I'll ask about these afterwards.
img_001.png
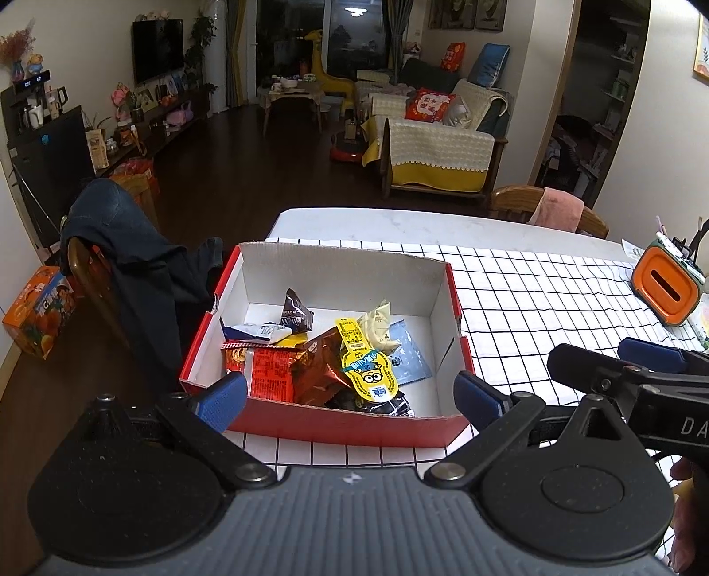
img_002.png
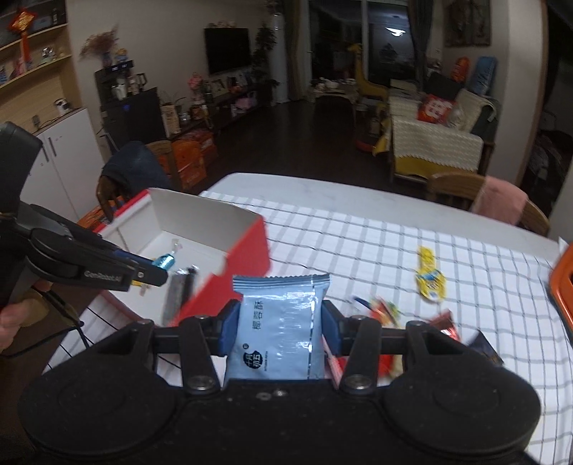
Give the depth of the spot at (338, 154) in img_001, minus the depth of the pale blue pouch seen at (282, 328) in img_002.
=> 2.37 m
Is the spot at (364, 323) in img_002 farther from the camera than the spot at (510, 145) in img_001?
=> no
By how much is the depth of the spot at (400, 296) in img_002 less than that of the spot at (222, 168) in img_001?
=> 2.03 m
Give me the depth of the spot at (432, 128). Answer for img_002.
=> 1.48 m
